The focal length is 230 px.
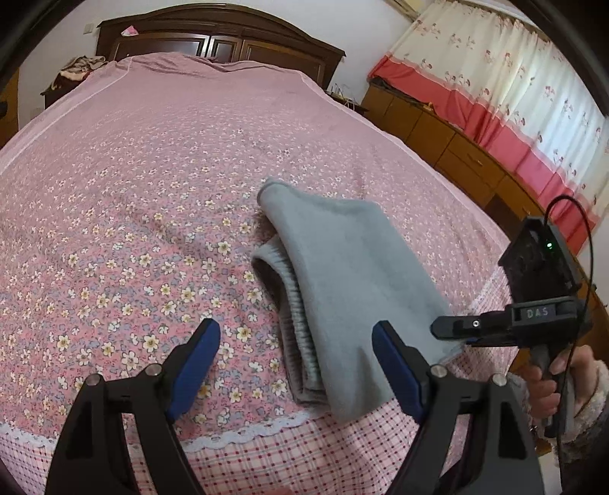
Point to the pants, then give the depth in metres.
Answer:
(343, 274), 0.179 metres

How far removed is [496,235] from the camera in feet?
1.80

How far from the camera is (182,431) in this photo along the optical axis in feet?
0.32

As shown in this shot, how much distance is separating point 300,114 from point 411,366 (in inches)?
28.97

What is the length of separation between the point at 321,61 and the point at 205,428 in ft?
8.19

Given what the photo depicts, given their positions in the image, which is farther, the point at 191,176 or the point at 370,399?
the point at 191,176

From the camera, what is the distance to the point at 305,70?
165.5 cm

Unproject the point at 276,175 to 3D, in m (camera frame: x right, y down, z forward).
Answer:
(-0.029, -0.116, 0.314)

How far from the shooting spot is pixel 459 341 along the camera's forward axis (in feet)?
0.57

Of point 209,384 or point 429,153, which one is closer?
point 209,384

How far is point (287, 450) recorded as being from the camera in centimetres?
10.9

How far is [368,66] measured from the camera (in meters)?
1.80

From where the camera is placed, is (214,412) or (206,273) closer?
(214,412)

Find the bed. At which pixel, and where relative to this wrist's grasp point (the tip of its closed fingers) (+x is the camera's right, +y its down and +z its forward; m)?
(152,190), offset (-0.162, -0.110, 0.091)

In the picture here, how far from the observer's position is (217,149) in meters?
0.33

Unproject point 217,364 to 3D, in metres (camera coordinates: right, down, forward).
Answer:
(-0.051, 0.069, 0.135)

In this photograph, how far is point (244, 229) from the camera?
0.23m

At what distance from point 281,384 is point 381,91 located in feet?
8.87

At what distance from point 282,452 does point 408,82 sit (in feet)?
8.85
